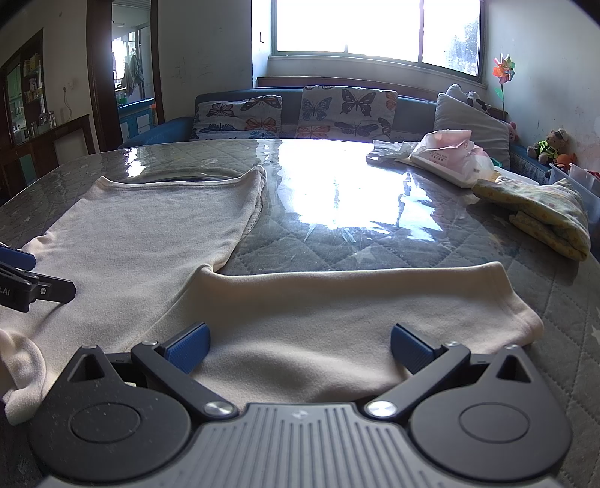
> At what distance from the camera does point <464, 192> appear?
336 mm.
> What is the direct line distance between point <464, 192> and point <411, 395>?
368 mm.
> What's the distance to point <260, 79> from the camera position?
1797 mm.
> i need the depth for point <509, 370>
66 mm.
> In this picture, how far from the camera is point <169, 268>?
203 mm.
